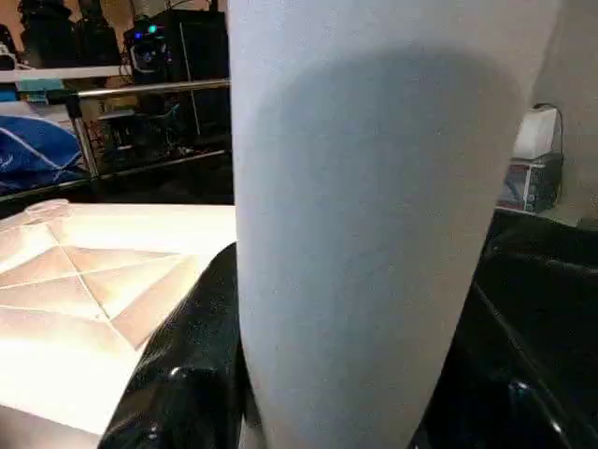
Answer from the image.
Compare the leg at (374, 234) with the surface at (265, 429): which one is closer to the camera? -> leg at (374, 234)
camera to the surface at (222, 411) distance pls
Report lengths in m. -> 0.061
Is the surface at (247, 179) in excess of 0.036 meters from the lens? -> Yes.
